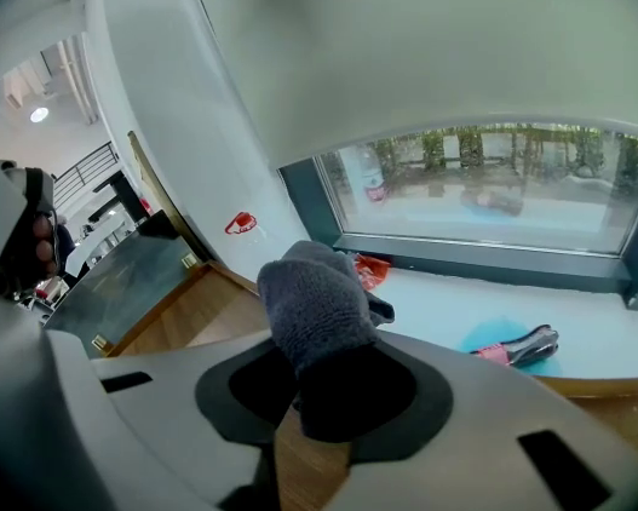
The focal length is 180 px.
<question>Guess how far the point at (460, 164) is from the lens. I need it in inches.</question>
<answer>15.5 in.</answer>
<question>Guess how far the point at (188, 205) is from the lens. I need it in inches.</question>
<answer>12.6 in.</answer>
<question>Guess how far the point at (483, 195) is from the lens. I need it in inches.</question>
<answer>16.0 in.</answer>
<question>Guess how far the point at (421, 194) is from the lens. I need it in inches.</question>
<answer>20.7 in.</answer>
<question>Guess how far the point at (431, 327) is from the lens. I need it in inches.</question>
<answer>13.6 in.</answer>
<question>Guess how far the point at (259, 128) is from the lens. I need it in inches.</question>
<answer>13.6 in.</answer>
